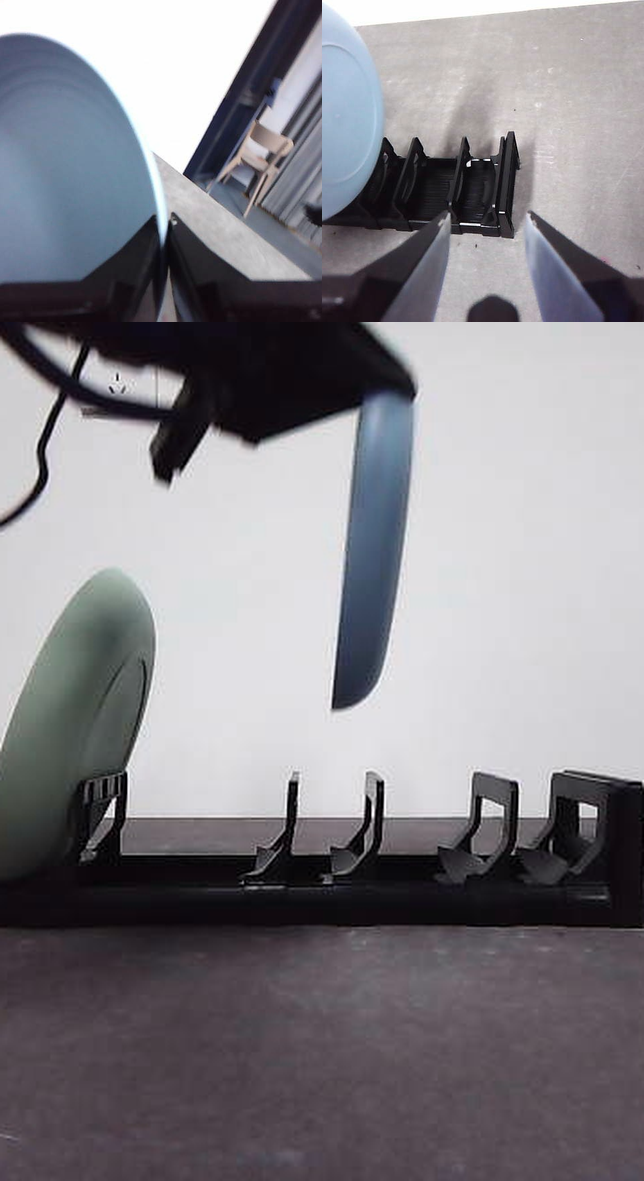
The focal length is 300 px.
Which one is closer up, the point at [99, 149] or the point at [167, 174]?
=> point at [99, 149]
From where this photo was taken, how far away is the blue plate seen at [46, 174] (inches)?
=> 7.6
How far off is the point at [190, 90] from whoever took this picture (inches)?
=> 47.0
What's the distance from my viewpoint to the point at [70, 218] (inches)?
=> 7.3
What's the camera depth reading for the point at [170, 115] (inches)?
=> 46.8
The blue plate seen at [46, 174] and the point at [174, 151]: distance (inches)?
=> 47.1
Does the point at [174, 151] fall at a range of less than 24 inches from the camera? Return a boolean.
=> False
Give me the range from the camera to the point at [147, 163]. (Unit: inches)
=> 5.8
